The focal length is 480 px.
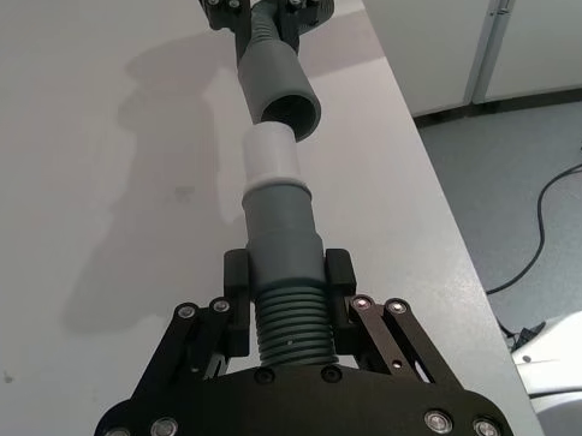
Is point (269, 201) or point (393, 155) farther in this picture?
point (393, 155)

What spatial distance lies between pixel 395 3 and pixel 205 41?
0.83 m

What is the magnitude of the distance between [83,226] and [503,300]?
108.9cm

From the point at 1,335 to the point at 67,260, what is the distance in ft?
0.23

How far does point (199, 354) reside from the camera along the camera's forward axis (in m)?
0.14

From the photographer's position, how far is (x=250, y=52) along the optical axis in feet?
0.70

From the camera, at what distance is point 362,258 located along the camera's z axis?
1.131ft

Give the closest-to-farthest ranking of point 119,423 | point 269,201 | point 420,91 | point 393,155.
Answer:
1. point 119,423
2. point 269,201
3. point 393,155
4. point 420,91

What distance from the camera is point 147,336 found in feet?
1.03

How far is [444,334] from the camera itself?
308mm

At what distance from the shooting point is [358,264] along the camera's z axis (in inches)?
13.46

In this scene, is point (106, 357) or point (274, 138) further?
point (106, 357)

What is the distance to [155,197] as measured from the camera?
38.9 cm

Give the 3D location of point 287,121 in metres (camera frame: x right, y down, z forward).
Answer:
(-0.001, -0.044, 0.215)

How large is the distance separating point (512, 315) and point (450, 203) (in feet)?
1.19

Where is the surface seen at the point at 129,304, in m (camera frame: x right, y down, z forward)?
(-0.114, 0.061, 0.330)

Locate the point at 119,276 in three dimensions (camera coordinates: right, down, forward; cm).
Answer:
(-12.7, 4.4, 34.4)

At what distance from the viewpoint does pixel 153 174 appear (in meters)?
0.40

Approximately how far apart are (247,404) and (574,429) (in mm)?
561

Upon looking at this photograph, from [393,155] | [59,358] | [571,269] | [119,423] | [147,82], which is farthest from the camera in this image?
[571,269]

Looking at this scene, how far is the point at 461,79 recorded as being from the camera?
1.44 meters

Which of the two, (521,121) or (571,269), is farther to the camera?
(521,121)

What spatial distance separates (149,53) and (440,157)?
46.06 inches
